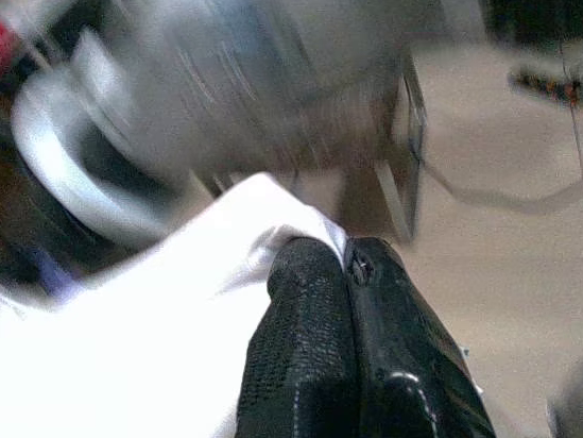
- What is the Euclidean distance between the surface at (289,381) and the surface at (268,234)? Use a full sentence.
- The straight-line distance between the surface at (289,381) and the surface at (268,234) is 4.3 centimetres.
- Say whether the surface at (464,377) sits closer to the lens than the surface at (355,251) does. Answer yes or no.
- Yes.
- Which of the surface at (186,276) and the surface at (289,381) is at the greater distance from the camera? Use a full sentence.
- Given the surface at (186,276) and the surface at (289,381), the farther one from the lens is the surface at (186,276).
